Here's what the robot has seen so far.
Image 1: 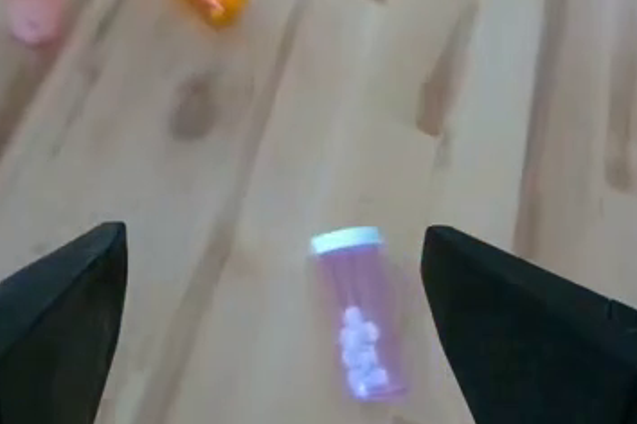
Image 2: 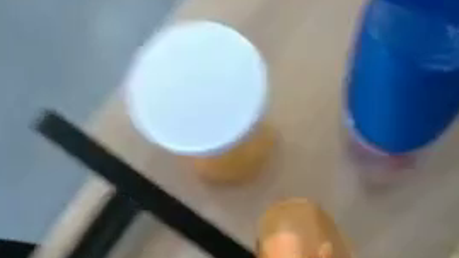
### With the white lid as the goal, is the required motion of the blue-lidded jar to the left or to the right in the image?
left

